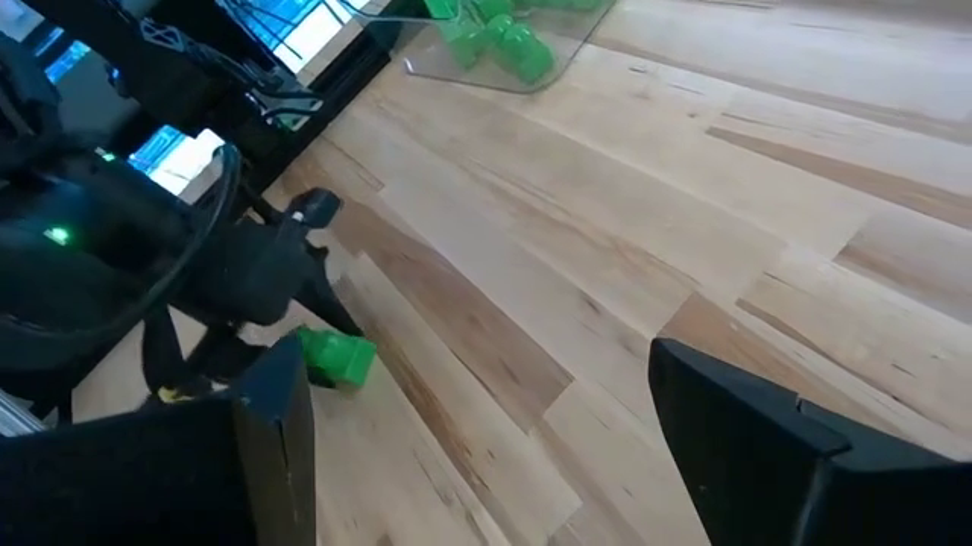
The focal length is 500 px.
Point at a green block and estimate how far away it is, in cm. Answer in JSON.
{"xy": [339, 355], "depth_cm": 33.2}
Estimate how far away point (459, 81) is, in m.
0.50
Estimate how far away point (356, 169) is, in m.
0.51
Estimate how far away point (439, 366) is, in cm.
33.7
